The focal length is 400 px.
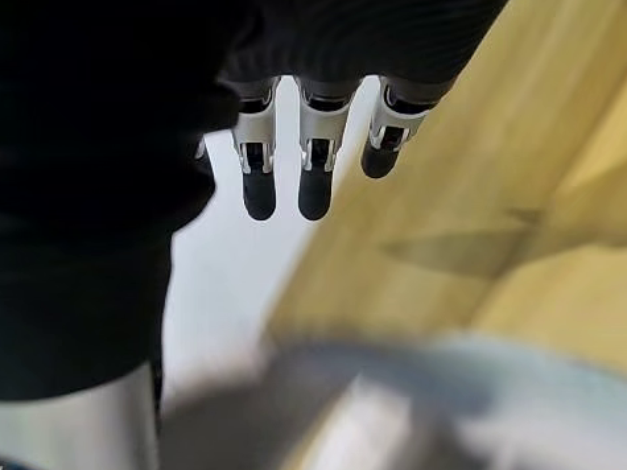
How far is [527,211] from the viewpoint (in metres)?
0.174

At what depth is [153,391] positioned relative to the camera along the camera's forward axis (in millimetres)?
62

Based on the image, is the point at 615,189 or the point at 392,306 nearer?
the point at 615,189

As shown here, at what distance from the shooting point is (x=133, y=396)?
5.8 centimetres

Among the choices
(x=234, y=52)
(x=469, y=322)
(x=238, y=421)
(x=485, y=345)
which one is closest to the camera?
(x=234, y=52)

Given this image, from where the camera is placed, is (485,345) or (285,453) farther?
(285,453)

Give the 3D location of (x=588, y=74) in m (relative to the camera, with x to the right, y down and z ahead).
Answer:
(0.109, -0.064, 0.163)

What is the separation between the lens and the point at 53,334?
4.7 cm

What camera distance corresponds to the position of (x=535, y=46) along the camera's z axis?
0.540ft

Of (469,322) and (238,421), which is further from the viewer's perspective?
(469,322)

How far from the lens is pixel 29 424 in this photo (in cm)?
5.1

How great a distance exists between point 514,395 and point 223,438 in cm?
12.3

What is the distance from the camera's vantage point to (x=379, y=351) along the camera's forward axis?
4.49 inches

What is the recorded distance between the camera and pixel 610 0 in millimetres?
158

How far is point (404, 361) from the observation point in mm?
102

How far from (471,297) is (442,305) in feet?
0.042

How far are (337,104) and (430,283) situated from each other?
10.1 centimetres

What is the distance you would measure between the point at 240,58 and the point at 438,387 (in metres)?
0.076

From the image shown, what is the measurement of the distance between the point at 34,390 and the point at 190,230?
0.169 meters

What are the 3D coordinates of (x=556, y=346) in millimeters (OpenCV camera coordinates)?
(74, 34, 128)

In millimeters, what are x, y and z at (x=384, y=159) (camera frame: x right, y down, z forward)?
(25, -27, 142)

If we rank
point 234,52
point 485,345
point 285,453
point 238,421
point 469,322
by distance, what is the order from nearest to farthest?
point 234,52
point 485,345
point 285,453
point 238,421
point 469,322
